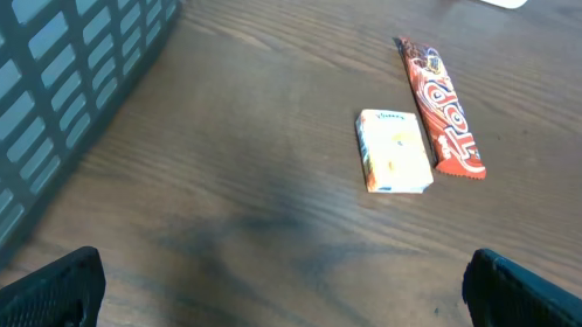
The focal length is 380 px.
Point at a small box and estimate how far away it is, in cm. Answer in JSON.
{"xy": [392, 147], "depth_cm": 32.6}
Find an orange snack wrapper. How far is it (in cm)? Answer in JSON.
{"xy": [441, 111], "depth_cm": 37.5}
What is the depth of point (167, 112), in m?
0.333
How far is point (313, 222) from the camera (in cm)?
30.5
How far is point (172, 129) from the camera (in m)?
0.325
